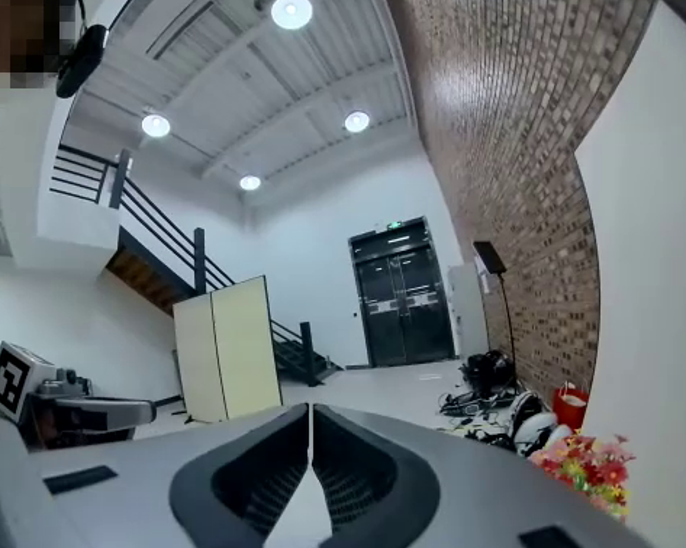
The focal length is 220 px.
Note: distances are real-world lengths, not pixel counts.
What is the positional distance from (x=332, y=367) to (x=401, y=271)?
2.804 metres

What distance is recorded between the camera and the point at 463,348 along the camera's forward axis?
11.664ft

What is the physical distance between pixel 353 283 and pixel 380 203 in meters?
2.117

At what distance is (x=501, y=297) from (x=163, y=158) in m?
7.366

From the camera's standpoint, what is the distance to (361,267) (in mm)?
5471

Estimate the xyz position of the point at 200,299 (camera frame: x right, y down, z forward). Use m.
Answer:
(-1.895, 0.308, 2.539)

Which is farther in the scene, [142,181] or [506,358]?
[142,181]

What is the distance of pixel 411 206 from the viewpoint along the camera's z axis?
521.8cm

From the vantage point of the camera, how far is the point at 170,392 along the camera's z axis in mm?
3064

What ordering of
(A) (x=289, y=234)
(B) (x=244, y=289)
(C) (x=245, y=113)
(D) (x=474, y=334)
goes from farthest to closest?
(A) (x=289, y=234)
(C) (x=245, y=113)
(D) (x=474, y=334)
(B) (x=244, y=289)

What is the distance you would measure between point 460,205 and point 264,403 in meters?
4.332

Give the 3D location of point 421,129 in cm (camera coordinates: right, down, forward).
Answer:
(190.0, -341.8, 472.5)

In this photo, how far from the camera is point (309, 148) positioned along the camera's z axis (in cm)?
584.2

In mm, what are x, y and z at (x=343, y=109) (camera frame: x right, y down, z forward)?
(98, -4053, 4827)

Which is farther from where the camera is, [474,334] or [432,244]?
[432,244]

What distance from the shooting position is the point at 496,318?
289.9 cm

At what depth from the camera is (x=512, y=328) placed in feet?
7.607

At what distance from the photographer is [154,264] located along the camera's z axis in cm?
269.5

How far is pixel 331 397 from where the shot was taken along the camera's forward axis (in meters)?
3.151

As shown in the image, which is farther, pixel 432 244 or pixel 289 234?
pixel 289 234

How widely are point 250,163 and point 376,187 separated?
11.811 feet

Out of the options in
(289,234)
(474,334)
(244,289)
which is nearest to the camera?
(244,289)

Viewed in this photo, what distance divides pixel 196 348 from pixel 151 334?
5.893 feet
